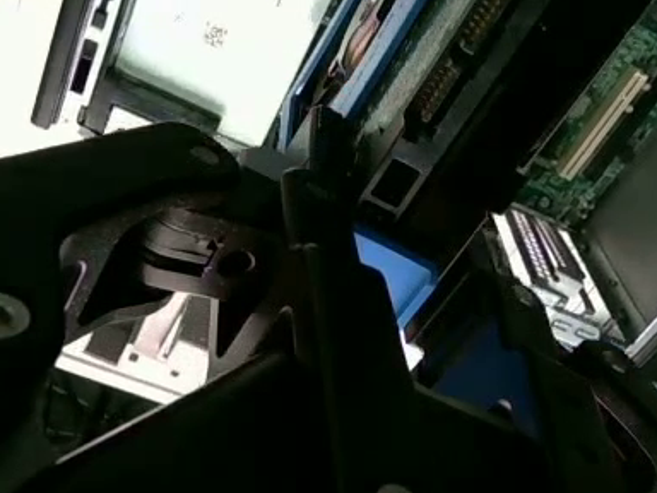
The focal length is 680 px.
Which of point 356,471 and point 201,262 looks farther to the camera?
point 201,262

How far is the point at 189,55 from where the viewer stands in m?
0.30

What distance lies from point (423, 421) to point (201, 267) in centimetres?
4.5

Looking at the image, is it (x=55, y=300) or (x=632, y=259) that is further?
(x=632, y=259)

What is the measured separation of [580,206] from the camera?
19.62 inches

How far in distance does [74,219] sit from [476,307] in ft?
0.25

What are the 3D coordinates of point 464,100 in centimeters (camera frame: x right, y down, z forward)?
(2.5, -2.7, 12.5)

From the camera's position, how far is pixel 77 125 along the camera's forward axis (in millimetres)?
310

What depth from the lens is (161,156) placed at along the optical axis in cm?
10.3

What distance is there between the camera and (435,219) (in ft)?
0.45

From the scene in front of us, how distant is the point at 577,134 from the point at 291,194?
398mm

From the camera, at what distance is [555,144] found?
468mm

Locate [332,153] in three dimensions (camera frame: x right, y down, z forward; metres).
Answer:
(0.001, -0.020, 0.141)

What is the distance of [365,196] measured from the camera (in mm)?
134

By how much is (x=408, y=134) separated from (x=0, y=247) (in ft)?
0.26

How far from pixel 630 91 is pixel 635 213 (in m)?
0.08

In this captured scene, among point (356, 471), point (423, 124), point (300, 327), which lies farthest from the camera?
point (423, 124)

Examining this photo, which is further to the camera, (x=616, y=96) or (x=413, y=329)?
(x=616, y=96)

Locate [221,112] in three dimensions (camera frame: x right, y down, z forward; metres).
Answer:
(-0.050, -0.063, 0.316)

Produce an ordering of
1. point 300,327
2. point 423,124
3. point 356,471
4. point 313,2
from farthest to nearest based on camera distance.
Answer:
1. point 313,2
2. point 423,124
3. point 300,327
4. point 356,471

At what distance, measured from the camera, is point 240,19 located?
0.29 meters

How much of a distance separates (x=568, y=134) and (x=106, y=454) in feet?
1.47

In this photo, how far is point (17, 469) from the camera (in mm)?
68
